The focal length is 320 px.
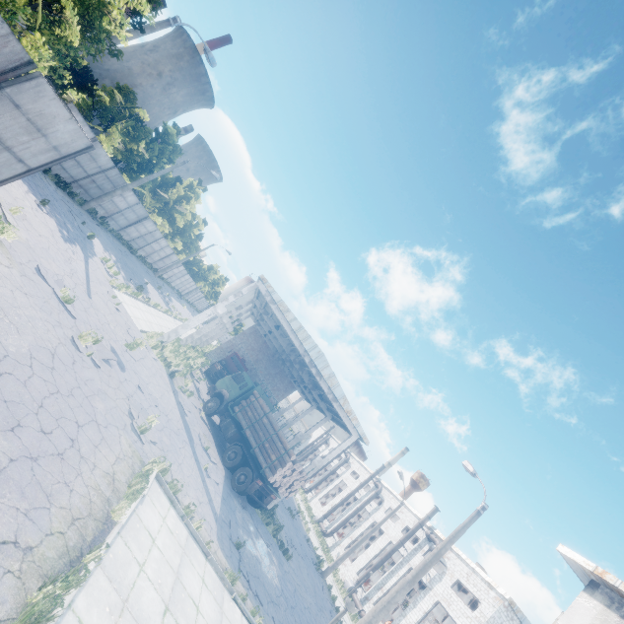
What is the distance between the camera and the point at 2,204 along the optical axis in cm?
1110

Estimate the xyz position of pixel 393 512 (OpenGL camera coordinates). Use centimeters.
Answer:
(716, -1751, -2766)

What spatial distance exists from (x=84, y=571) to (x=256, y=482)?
1238 centimetres

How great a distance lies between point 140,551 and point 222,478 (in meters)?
9.67

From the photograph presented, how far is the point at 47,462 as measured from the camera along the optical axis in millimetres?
6155

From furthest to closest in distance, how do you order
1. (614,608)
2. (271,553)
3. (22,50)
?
(271,553), (22,50), (614,608)

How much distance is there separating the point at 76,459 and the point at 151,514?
8.90 feet

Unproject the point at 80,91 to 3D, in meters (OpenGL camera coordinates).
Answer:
(-7.76, 7.40, -10.57)

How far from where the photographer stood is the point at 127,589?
20.1 feet

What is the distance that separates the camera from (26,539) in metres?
4.86

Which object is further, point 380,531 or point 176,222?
point 380,531

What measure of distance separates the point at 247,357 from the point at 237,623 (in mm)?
33624

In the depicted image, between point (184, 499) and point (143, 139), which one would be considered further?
point (143, 139)

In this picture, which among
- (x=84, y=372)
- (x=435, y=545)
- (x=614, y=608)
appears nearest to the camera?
(x=614, y=608)

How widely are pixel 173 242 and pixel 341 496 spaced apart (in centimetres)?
4679

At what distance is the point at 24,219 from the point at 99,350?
611cm

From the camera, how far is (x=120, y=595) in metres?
5.89

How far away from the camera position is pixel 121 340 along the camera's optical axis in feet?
47.4

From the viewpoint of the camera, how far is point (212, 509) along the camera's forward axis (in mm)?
12564

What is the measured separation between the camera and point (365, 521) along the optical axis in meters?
41.6

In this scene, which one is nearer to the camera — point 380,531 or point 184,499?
point 184,499

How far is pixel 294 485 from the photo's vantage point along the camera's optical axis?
707 inches

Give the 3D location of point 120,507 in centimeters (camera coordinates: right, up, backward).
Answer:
(-422, -430, -700)
